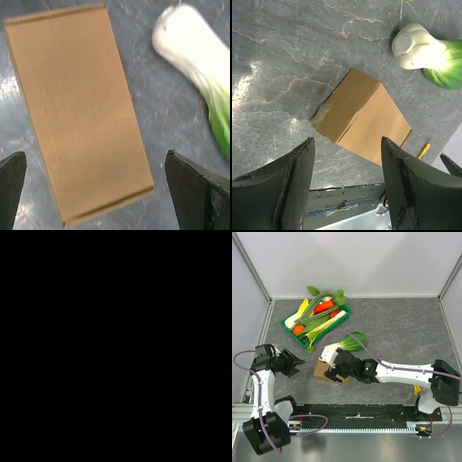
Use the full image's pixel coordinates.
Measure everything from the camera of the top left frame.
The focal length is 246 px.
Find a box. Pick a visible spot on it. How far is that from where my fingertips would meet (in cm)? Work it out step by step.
Where the fingertips would meet: at (94, 157), depth ≈ 14.9 cm
Box: at (95, 161), depth ≈ 21.6 cm
Forward = object depth − fingertip depth = 21.6 − 14.9 = 6.7 cm
Right of the fingertips ≈ 0.0 cm
Down from the fingertips ≈ 1.2 cm
Straight-line distance = √(forward² + right² + down²) = √(6.7² + 0.0² + 1.2²) = 6.8 cm
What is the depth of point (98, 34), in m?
0.217
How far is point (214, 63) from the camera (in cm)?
23.7
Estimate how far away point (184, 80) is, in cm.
28.9
